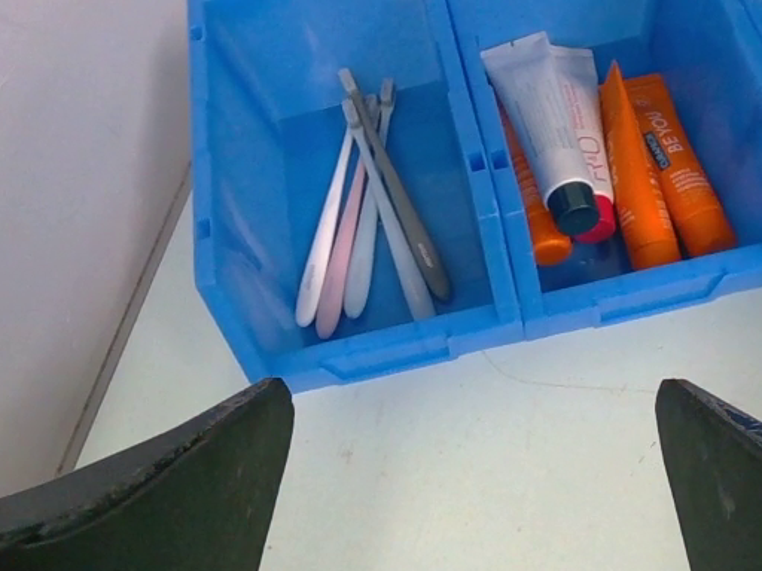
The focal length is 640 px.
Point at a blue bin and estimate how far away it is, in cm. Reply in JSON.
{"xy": [322, 17], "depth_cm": 41.9}
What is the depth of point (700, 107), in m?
0.40
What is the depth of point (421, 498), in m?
0.37
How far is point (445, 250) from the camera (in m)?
0.43
